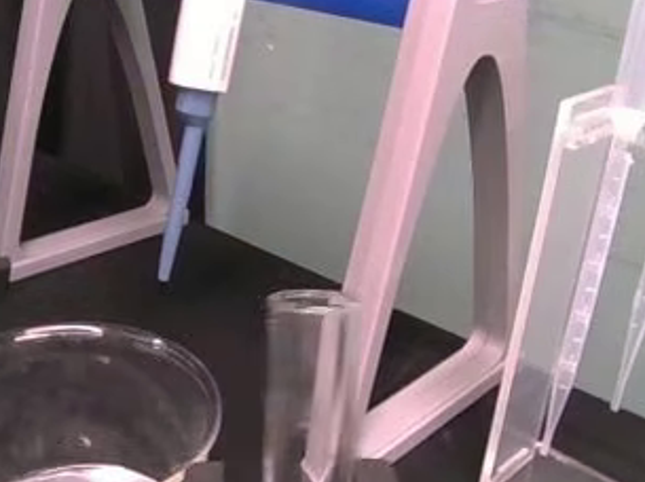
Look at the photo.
In camera coordinates, point x=149, y=229 has a depth of 63.1 cm.
Between point x=447, y=438 and point x=193, y=195, the lens is nearest to point x=447, y=438.
From the camera's viewpoint, the farther of point x=123, y=415 and point x=208, y=142 is point x=208, y=142.
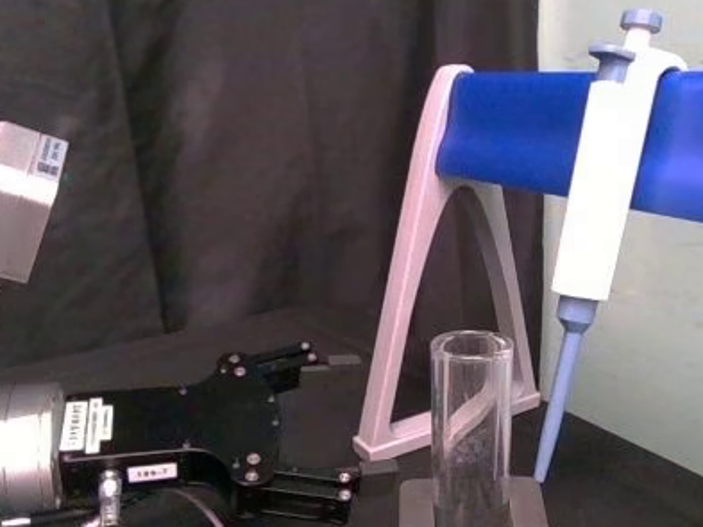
In camera coordinates, point x=203, y=250 has a depth of 77.2 cm.
Between point x=25, y=295 and point x=465, y=365, the lens is nearest to point x=465, y=365.
From the camera's viewpoint, the farther of point x=553, y=361 and point x=201, y=177 is point x=553, y=361.
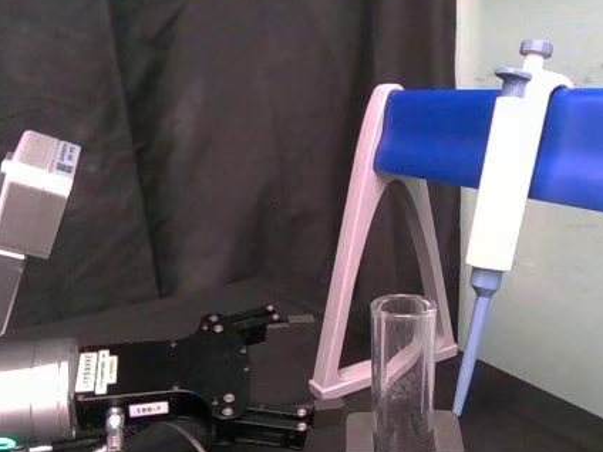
In camera coordinates, point x=489, y=142 has a depth of 32.7 cm.
Between point x=266, y=310 and point x=322, y=74, the lens is nearest to point x=266, y=310.
From the camera's viewpoint, the farther of point x=336, y=199 and point x=57, y=103 is point x=336, y=199.
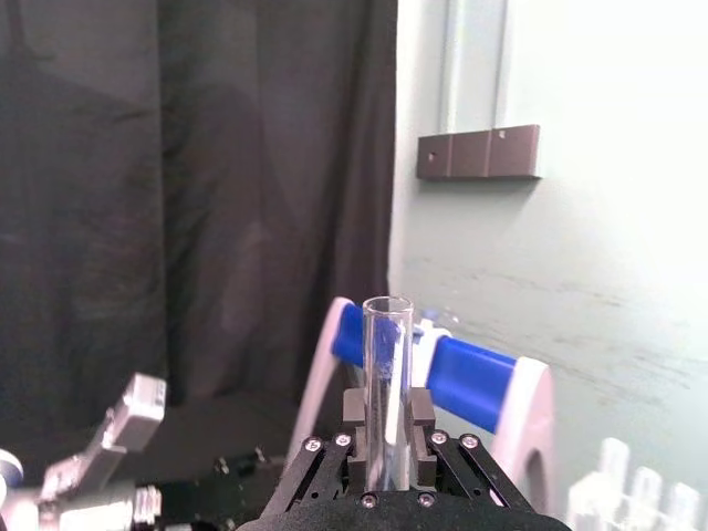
In camera coordinates, point x=500, y=181 has a depth of 80.7 cm.
Between point x=212, y=381 and point x=131, y=106, the lens is nearest to point x=131, y=106.
From the camera's viewpoint, the farther of point x=528, y=139 and point x=384, y=503 is point x=528, y=139.
